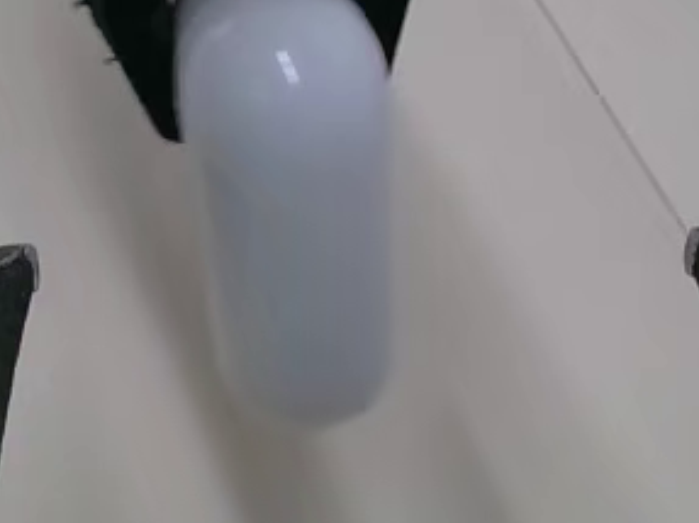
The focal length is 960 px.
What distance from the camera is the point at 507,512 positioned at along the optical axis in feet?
0.705

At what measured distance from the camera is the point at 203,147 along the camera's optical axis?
9.8 cm

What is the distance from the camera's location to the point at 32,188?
0.684 feet

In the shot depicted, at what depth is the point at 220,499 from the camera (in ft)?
0.633

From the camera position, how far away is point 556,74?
28.8cm

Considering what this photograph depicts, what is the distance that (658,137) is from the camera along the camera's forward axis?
0.290 m

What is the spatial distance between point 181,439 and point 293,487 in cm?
2.5

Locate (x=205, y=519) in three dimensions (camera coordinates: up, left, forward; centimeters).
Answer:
(-5.0, 2.9, 19.0)

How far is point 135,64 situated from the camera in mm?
105

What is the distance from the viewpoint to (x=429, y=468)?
21.4 centimetres

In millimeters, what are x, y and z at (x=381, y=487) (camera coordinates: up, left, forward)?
(-48, -6, 208)

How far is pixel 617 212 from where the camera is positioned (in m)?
0.269

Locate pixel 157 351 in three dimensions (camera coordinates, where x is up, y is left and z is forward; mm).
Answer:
(-19, 41, 202)
